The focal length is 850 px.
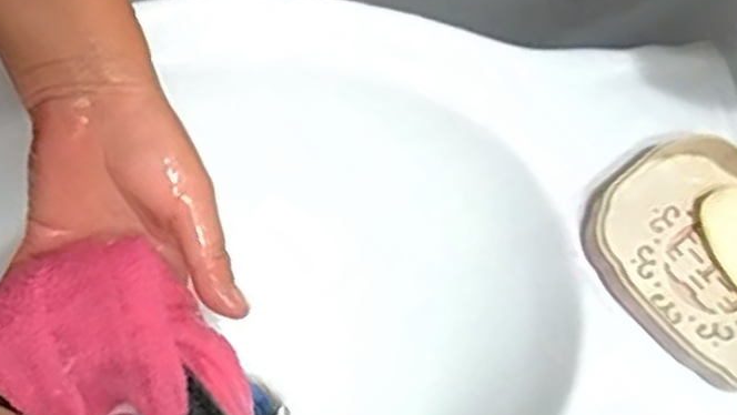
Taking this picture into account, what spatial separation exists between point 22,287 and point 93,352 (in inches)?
1.63

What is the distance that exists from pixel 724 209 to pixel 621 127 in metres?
0.068

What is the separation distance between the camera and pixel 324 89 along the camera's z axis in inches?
20.18

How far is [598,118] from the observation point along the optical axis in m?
0.504

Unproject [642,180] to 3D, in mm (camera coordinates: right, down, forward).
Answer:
(142, -14, 490)

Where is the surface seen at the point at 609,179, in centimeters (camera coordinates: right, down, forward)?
(12.7, -1.5, 49.5)

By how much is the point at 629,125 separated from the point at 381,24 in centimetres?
14.8

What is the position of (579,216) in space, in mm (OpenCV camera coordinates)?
(112, 6, 494)

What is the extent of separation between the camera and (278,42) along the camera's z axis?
1.669 ft

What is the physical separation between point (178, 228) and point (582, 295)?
0.232m

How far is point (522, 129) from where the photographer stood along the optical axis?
49.6 centimetres

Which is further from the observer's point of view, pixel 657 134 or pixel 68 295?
pixel 657 134

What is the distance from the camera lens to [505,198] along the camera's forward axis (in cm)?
49.3

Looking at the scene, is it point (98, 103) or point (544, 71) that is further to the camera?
point (544, 71)

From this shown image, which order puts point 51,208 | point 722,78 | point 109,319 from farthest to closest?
point 722,78 > point 51,208 > point 109,319

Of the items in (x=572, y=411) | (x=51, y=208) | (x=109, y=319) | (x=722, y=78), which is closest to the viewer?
(x=109, y=319)

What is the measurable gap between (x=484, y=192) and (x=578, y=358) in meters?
0.103

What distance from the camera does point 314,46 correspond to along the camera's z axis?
0.508 meters

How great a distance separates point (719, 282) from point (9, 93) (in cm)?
40.3

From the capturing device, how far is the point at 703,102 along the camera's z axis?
514mm

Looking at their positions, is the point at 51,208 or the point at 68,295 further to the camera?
the point at 51,208

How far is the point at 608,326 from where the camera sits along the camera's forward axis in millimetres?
479

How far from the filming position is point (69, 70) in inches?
13.63
